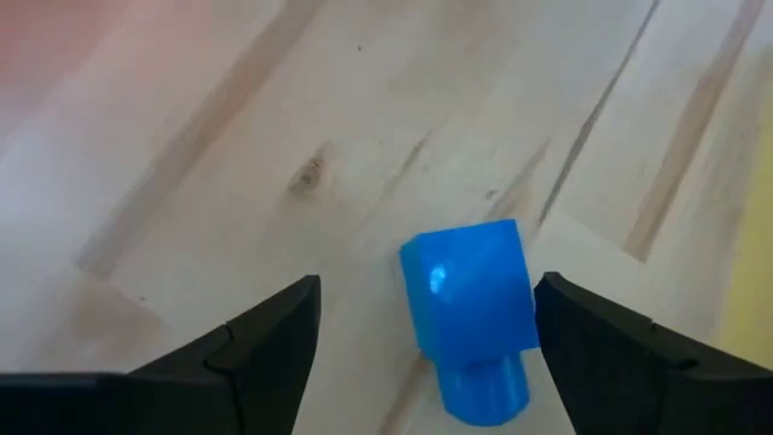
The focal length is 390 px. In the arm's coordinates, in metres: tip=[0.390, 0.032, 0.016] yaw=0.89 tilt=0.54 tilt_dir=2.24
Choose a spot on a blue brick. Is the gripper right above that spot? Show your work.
Blue brick: at (470, 315)
Going straight down, the gripper lands at: (425, 289)
Offset right in the picture ≈ 0.012 m
Offset up in the picture ≈ -0.007 m
Picture right, in the arm's axes = (cos(yaw), sin(yaw)) = (cos(0.89), sin(0.89)) = (0.629, 0.777)
Picture up, in the arm's axes = (-sin(yaw), cos(yaw)) = (-0.777, 0.629)
Move = offset right × picture right + offset up × picture up = 0.012 × (0.629, 0.777) + (-0.007) × (-0.777, 0.629) = (0.013, 0.005) m
Goal = tip + move = (0.390, 0.032) + (0.013, 0.005) = (0.403, 0.037) m
Distance to move = √(0.013² + 0.005²) = 0.014 m
Lined up (within 0.02 m)? 0.014 < 0.02, so yes
